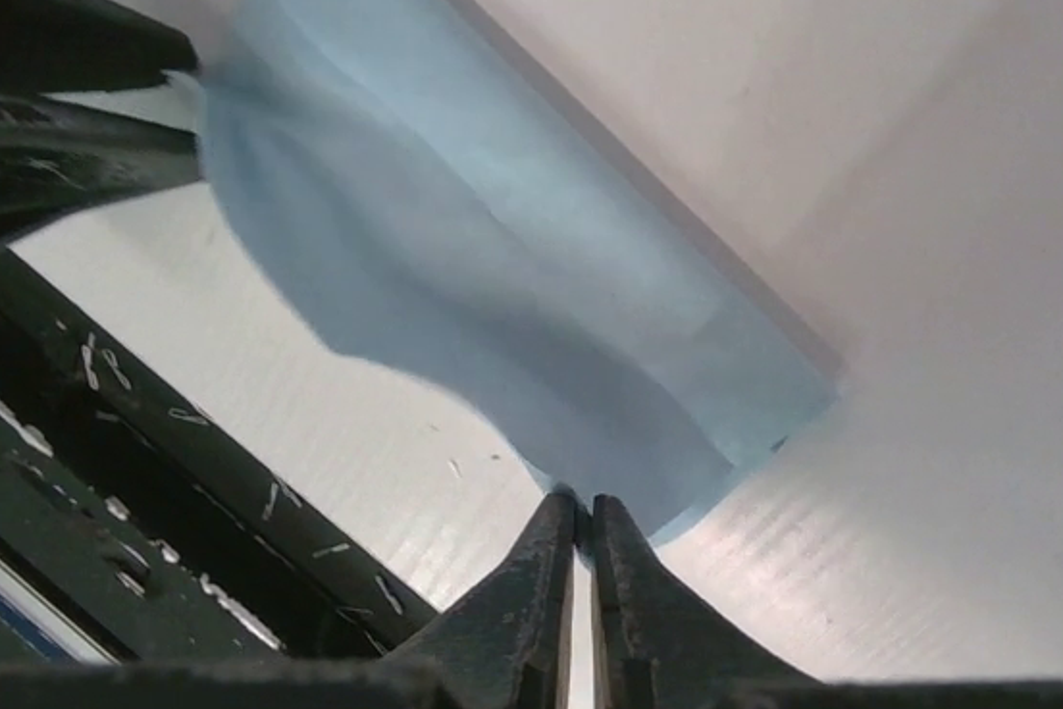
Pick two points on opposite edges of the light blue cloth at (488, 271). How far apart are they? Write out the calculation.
Physical span ≈ 13.8 cm
Endpoints: (236, 18), (717, 501)
Span in the image = √((717 - 236)² + (501 - 18)²) = 682 px
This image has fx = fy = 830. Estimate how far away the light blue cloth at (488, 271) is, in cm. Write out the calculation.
Depth = focal length × physical span / span in the image = 830 × 13.8 / 682 = 16.8 cm
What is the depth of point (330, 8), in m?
0.160
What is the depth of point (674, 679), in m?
0.071
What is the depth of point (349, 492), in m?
0.195
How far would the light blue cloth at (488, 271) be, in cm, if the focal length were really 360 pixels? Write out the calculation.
Depth = focal length × physical span / span in the image = 360 × 13.8 / 682 = 7.3 cm
